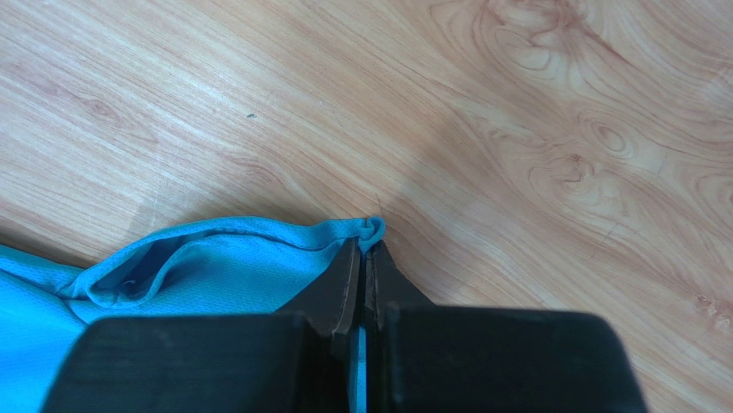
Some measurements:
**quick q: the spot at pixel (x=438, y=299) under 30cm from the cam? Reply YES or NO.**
YES

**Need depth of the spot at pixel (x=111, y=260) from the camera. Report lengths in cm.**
14.5cm

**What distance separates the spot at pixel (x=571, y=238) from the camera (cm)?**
15.3cm

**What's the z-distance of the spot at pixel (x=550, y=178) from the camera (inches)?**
5.7in

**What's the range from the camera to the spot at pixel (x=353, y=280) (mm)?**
100mm

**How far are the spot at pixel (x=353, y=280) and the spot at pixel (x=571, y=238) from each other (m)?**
0.105m

